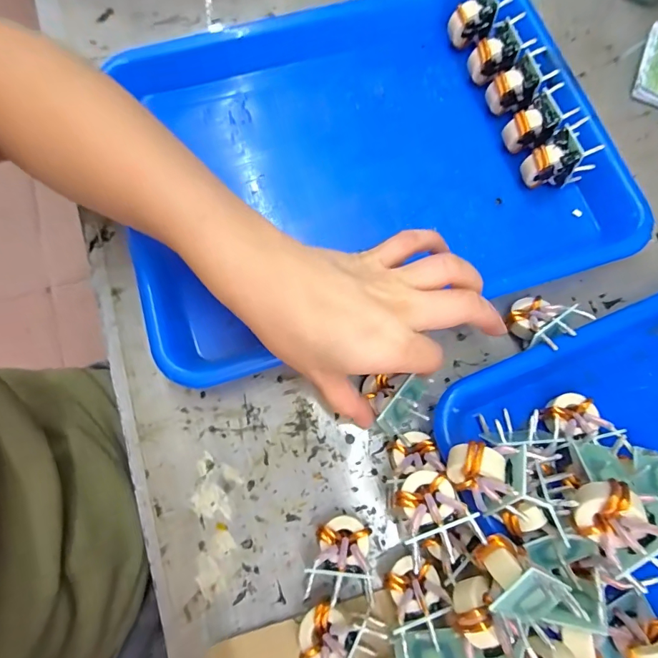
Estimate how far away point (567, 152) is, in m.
0.265
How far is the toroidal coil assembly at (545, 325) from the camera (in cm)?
25.7
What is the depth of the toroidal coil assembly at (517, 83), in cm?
29.4
